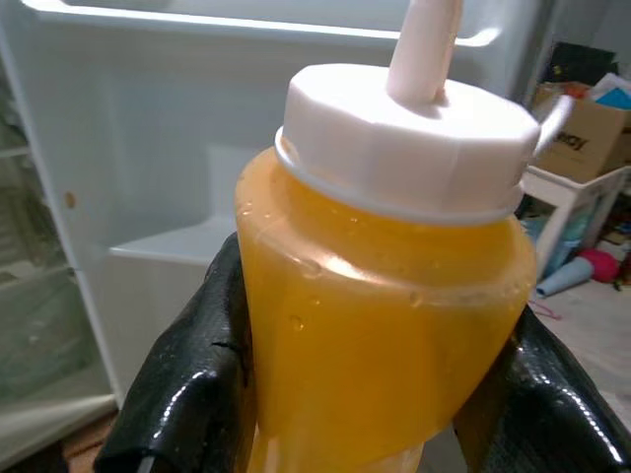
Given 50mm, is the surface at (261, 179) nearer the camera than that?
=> Nope
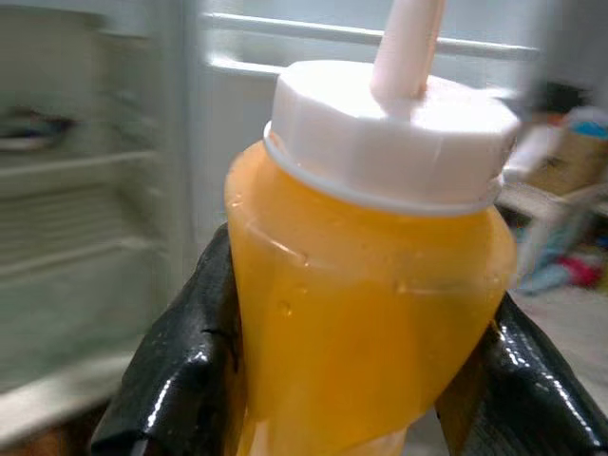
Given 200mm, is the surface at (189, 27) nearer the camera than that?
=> Nope
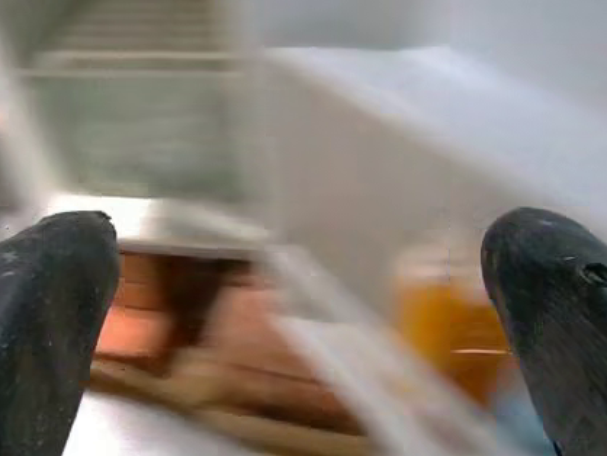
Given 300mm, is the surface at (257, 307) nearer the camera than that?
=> Nope
